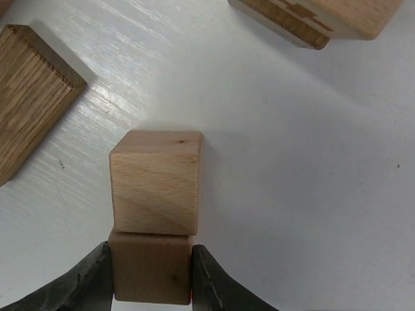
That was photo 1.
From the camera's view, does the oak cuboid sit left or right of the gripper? left
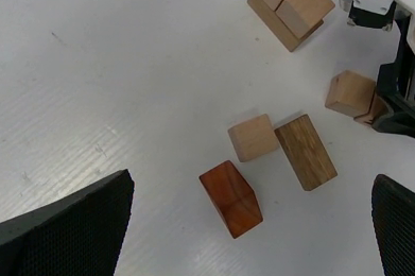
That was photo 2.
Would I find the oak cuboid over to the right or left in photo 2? right
